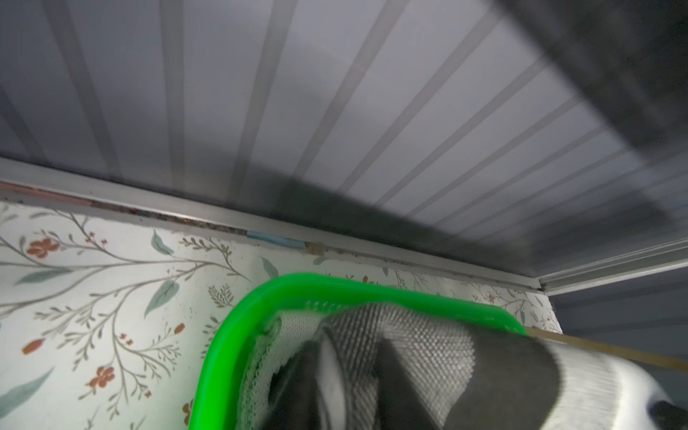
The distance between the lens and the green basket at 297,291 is 7.7 inches.
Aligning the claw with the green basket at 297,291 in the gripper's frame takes 1.5 inches to the left and 2.1 inches down.
